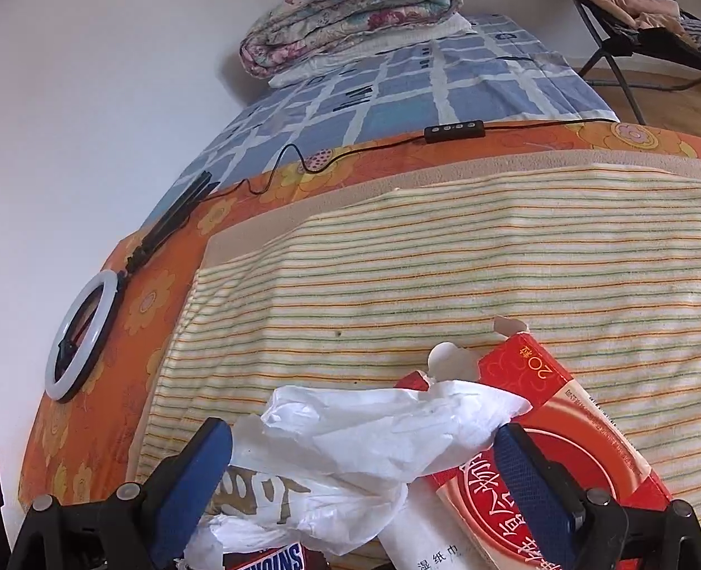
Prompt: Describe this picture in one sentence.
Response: A gripper with two jaws is over a crumpled white bag and some packaging on a striped cloth, with a ring light to the left and a bed with folded bedding behind.

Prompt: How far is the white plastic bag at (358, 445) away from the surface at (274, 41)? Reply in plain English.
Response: My estimate is 1182 millimeters.

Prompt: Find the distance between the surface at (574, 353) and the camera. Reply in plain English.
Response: Looks like 149 millimeters.

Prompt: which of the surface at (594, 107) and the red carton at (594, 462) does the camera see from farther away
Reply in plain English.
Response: That would be the surface at (594, 107).

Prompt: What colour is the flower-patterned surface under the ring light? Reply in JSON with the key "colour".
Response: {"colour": "orange"}

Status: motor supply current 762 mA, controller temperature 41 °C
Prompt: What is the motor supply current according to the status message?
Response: The motor supply current is 762 mA.

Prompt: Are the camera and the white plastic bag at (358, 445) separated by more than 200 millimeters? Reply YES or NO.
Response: NO

